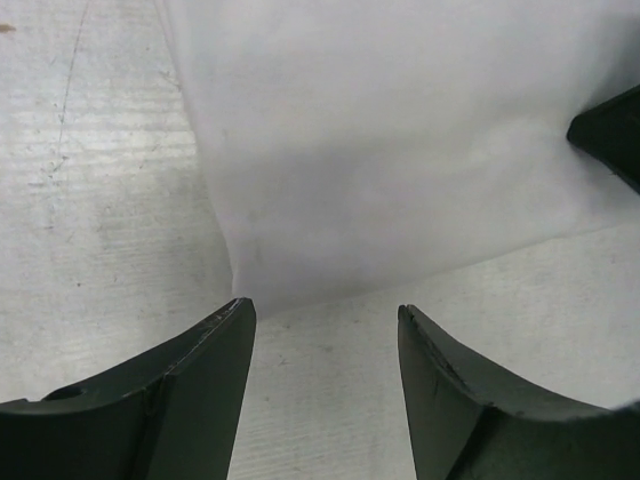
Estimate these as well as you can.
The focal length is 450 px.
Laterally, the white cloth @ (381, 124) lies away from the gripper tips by 2.3 cm right.
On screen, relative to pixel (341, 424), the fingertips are higher.
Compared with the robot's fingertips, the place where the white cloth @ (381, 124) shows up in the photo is higher.
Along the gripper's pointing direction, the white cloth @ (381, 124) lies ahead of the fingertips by 10.4 cm.
